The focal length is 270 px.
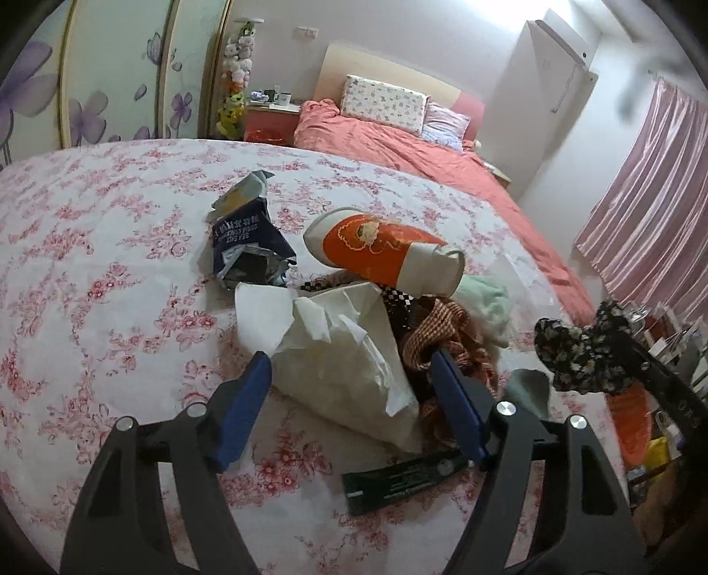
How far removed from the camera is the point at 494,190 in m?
1.511

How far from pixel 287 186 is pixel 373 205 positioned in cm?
9.9

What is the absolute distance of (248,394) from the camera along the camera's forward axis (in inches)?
3.38

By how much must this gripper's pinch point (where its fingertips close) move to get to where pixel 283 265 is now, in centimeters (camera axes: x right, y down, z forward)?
(-4.7, -5.2, 5.2)

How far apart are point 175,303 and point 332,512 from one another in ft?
0.495

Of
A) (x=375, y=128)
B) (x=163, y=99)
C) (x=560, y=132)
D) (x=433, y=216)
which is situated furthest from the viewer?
(x=560, y=132)

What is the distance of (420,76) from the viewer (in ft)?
5.445

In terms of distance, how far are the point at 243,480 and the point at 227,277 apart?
0.407ft

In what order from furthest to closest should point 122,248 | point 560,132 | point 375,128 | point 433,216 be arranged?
point 560,132 > point 375,128 > point 433,216 > point 122,248

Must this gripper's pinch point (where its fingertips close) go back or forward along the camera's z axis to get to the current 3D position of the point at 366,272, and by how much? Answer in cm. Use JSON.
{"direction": "forward", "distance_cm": 2.7}

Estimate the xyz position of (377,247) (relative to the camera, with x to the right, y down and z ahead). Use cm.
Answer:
(1.4, -2.4, 15.4)

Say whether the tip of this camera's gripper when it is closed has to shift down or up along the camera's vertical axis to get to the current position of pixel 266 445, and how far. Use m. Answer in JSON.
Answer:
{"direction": "down", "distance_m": 0.042}

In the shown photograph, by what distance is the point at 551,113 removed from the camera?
1.880 metres

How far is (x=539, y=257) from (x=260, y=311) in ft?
4.212

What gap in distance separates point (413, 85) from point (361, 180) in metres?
2.092

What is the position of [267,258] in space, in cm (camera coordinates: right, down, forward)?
(-5.7, -2.1, 17.7)

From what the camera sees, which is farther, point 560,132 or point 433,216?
point 560,132

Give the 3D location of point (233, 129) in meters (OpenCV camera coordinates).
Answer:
(-0.927, -1.249, 1.714)

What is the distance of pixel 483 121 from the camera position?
2.032 metres

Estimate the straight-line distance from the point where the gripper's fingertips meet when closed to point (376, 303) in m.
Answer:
0.031

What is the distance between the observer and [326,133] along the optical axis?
1246 millimetres

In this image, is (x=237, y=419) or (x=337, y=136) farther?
(x=337, y=136)

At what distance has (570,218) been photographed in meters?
2.079

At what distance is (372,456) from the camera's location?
12.4cm

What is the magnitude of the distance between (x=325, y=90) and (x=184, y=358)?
7.296ft

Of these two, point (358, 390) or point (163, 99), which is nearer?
point (358, 390)

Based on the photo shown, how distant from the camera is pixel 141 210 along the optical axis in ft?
0.626
